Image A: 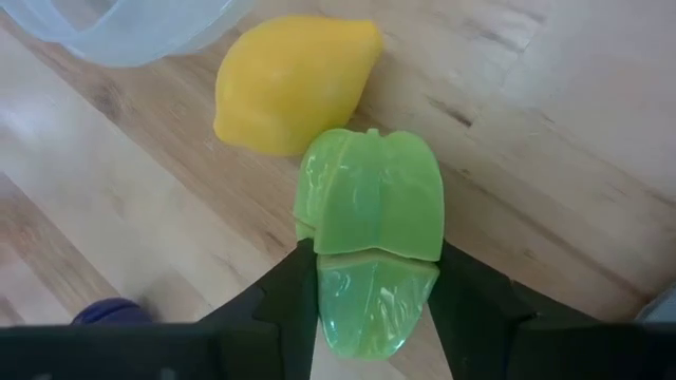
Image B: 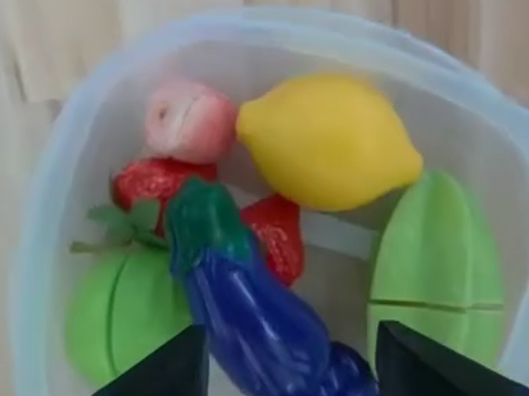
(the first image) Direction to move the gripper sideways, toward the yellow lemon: left.
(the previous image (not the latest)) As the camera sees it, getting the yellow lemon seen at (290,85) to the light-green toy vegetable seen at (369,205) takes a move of 0.02 meters right, 0.04 meters down and 0.01 meters back.
